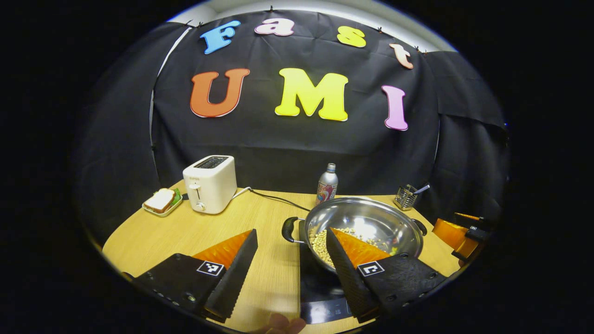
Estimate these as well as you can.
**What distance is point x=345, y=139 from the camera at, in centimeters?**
69.0cm.

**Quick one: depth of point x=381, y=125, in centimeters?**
It's 64.4cm away.

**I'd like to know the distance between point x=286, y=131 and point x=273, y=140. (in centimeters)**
They're about 7.6cm apart.

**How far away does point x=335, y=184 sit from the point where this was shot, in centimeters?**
45.5cm or so.

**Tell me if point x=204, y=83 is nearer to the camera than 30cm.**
no

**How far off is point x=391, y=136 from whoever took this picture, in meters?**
0.646m, roughly.

